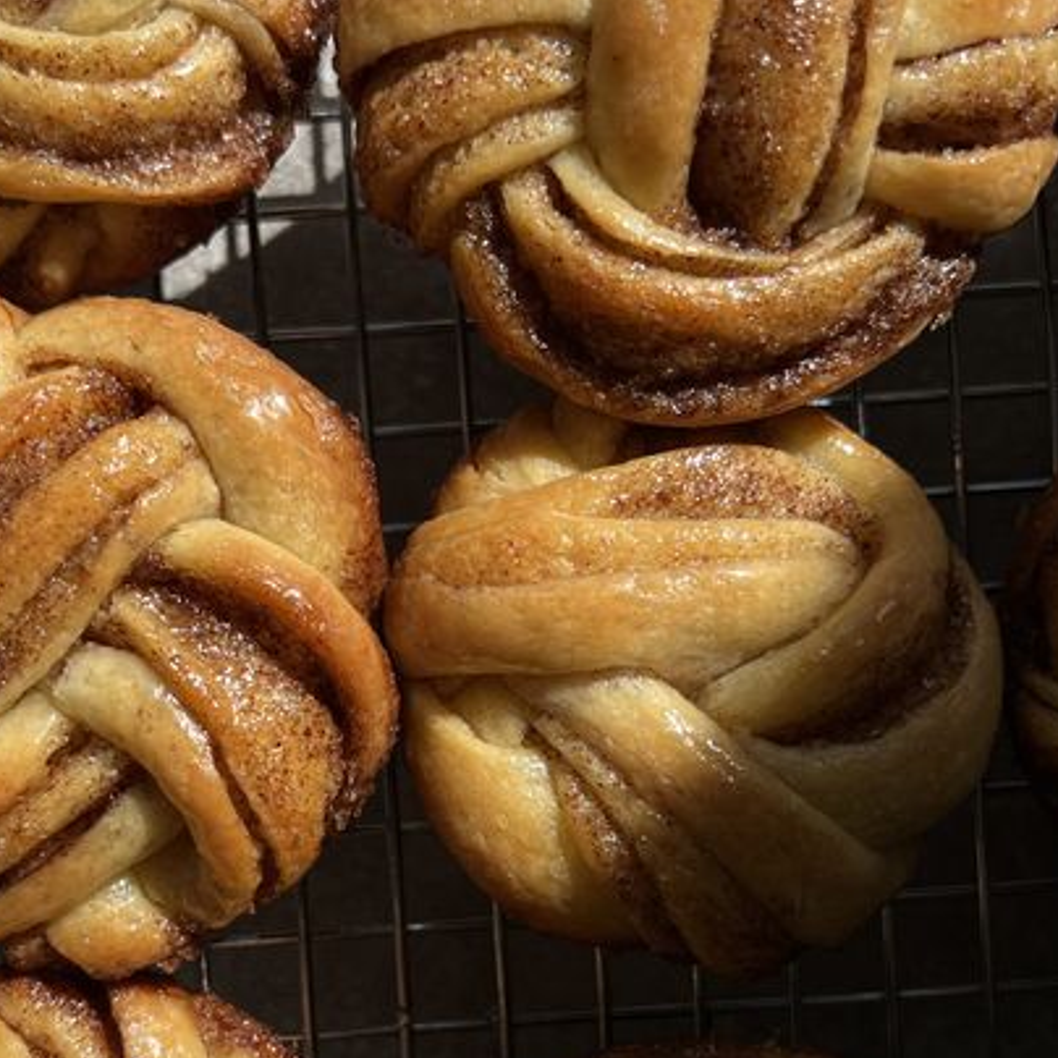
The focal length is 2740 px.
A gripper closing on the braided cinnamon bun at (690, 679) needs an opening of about 0.090 meters.
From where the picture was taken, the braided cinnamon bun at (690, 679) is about 0.399 meters away.
